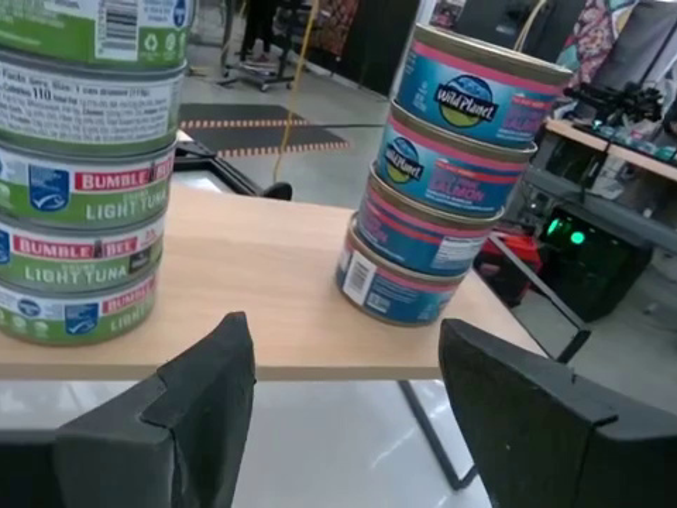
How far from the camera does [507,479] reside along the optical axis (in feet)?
0.259

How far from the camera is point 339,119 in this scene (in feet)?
14.886

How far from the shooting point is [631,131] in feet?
8.843

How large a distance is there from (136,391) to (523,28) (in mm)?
2941

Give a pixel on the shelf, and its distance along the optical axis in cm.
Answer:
[261, 275], 30.0 cm

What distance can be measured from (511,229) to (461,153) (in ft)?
7.244

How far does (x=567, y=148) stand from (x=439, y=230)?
283.7cm

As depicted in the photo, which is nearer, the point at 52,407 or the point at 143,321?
the point at 143,321

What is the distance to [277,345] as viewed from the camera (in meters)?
0.250

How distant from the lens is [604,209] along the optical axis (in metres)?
2.546

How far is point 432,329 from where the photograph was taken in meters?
0.306

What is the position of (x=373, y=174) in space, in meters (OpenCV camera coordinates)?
(0.020, -0.048, 0.275)

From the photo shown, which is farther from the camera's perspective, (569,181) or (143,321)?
(569,181)

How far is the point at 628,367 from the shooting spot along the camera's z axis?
2180 millimetres

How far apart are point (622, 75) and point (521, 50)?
1.850 meters

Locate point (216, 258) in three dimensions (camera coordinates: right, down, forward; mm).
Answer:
(-82, 3, 301)

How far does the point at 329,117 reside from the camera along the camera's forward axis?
449.3cm

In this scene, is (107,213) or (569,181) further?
(569,181)
